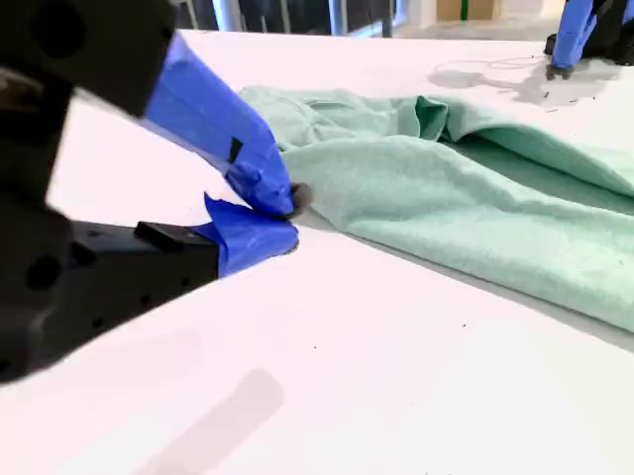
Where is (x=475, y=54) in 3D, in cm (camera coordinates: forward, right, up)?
(32.2, 12.9, 15.6)

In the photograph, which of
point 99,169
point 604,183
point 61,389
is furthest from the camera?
point 99,169

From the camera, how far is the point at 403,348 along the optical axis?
0.108 metres

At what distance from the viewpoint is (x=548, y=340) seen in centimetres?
10.5

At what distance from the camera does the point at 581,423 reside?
0.088 m

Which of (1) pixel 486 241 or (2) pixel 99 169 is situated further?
(2) pixel 99 169

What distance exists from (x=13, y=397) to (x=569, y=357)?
15.0 centimetres

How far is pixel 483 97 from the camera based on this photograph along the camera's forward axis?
24.6 cm

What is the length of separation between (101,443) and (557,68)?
335 millimetres

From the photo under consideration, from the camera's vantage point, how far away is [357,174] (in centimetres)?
14.6

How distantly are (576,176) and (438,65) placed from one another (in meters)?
0.186

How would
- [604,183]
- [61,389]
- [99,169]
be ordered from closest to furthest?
[61,389]
[604,183]
[99,169]

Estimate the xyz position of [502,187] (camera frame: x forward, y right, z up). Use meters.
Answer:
(0.134, 0.063, 0.019)

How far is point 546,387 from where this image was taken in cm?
9.5

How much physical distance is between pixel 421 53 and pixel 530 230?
0.266 m

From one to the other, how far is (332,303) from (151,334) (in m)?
0.057

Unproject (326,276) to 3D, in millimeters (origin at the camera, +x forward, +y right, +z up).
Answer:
(133, 2, -12)

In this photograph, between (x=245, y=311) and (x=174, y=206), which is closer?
(x=245, y=311)

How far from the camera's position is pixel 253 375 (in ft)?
0.347

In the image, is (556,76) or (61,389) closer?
(61,389)

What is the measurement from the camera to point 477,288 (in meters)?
0.121

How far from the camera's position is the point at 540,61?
11.48 inches

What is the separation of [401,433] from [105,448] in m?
0.071
